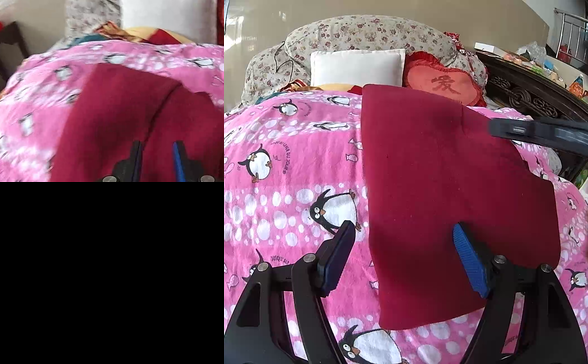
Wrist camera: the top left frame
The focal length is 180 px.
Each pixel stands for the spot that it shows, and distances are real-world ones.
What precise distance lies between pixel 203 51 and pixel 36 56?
24.38 inches

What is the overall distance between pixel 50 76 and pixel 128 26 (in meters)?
0.429

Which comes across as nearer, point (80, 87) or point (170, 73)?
point (170, 73)

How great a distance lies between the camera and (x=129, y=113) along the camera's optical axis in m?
0.170

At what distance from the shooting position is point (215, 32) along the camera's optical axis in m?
0.549

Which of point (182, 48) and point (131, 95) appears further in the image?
point (182, 48)

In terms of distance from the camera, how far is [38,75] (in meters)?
0.417

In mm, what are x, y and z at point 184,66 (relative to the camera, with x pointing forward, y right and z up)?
(302, 129, 46)

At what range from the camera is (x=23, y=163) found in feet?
0.923

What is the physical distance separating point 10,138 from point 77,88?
18.0 centimetres

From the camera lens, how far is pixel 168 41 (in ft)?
1.746

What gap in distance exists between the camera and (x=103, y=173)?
0.147 metres

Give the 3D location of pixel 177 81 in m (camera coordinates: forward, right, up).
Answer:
(0.179, 0.069, 0.010)

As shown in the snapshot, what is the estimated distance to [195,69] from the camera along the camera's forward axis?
28.3 centimetres

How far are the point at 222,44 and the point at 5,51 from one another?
7.467 ft

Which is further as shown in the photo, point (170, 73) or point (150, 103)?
point (170, 73)

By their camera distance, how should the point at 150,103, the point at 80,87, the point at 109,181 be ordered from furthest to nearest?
the point at 80,87 → the point at 150,103 → the point at 109,181

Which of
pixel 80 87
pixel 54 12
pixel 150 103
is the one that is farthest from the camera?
pixel 54 12

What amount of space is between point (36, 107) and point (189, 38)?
0.507 metres

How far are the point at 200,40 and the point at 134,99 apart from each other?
494mm

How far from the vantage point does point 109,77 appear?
213 millimetres

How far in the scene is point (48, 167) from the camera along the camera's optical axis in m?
0.252

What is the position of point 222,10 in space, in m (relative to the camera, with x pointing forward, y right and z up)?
(0.531, 0.402, 0.320)
